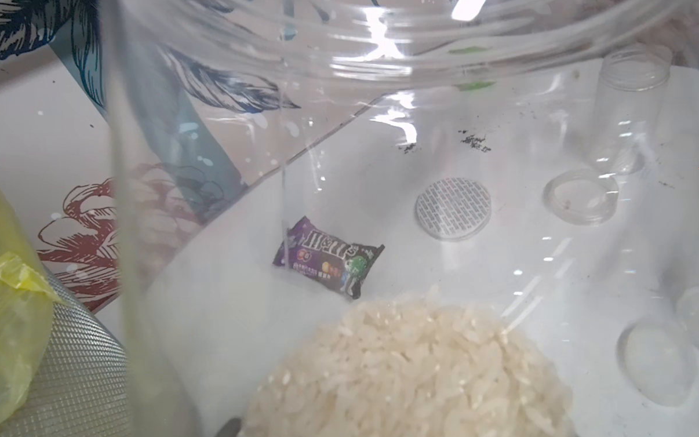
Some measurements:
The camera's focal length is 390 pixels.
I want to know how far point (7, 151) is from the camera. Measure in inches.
~17.6 inches
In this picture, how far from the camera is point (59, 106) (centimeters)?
~46.0 centimeters
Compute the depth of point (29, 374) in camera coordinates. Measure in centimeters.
~18.4 centimeters
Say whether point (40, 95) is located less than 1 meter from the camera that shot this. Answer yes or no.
yes
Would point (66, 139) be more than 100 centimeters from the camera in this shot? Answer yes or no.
no
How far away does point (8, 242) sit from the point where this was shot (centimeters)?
~20.9 centimeters
